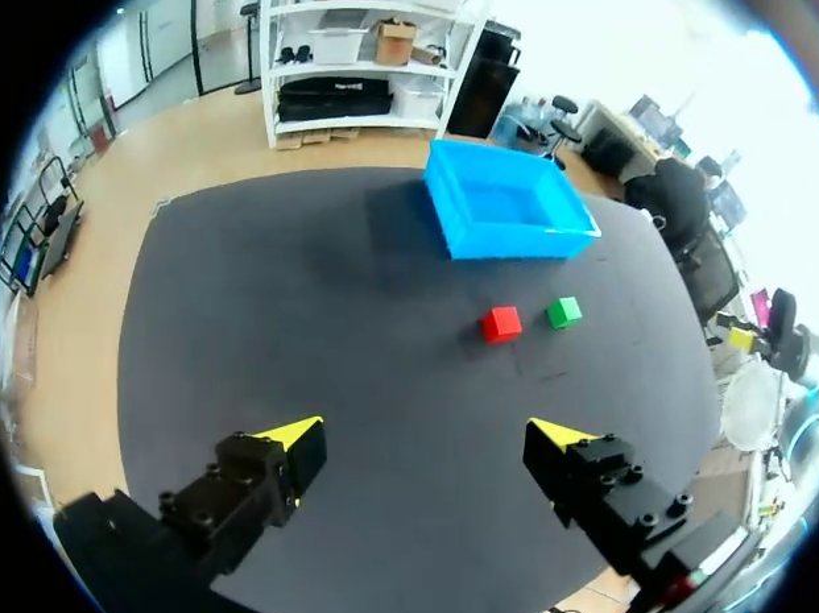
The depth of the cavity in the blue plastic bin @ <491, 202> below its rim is 2.7 inches.
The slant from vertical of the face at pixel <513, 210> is 88°.
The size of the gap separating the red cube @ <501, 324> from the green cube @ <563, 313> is 2.6 inches.
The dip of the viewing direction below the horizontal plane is 63°.
